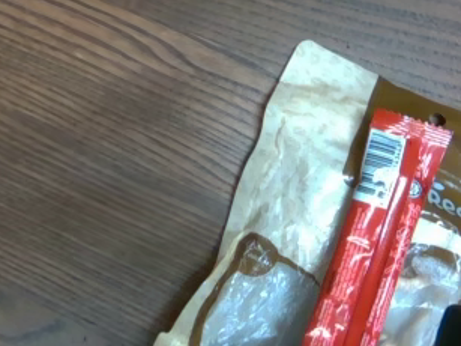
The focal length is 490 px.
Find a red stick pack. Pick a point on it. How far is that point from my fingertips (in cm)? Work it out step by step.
Where the fingertips would meet: pixel (166, 334), depth ~ 9.5 cm
Red stick pack: pixel (407, 143), depth ~ 21.4 cm
Ahead = object depth - fingertip depth = 21.4 - 9.5 = 11.9 cm
Right of the fingertips ~ 10.5 cm
Down from the fingertips ~ -4.1 cm
Straight-line distance = sqrt(ahead**2 + right**2 + down**2) = sqrt(11.9**2 + 10.5**2 + (-4.1)**2) = 16.4 cm
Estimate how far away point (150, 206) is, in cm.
25.8
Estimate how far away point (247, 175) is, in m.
0.250
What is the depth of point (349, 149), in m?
0.230
